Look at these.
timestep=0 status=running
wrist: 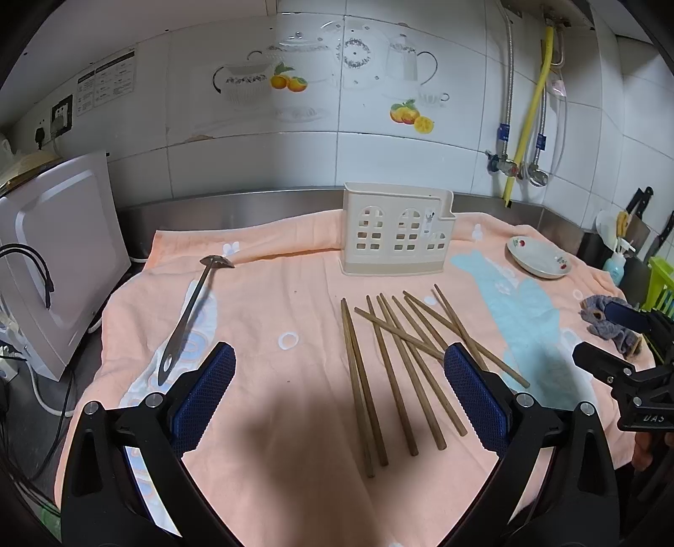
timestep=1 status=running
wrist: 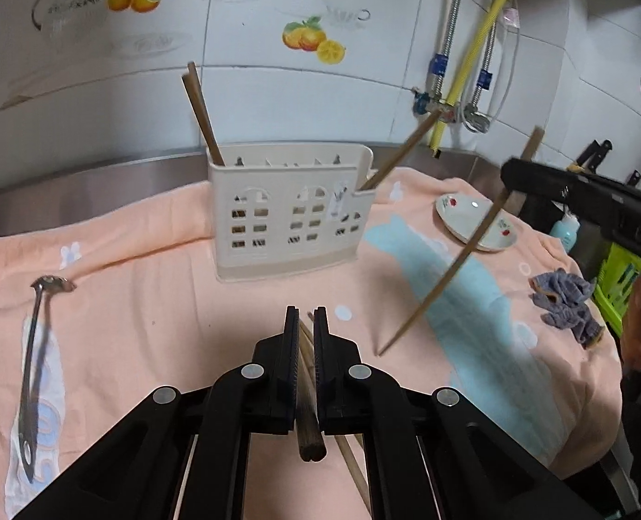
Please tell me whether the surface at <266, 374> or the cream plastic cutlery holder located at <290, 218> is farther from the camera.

cream plastic cutlery holder located at <290, 218>

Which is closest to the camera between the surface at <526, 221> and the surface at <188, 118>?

surface at <188, 118>

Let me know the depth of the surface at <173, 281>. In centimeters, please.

29.5

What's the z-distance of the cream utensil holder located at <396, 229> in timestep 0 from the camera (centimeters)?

39.3

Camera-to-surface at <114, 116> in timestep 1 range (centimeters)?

24.1

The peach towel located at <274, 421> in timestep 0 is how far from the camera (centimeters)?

20.8

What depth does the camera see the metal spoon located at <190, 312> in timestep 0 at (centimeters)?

30.1

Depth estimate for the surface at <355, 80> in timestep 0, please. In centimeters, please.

37.8

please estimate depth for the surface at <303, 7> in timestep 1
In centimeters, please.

25.8

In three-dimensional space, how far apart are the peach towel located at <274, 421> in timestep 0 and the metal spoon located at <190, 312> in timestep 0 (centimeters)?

18.7

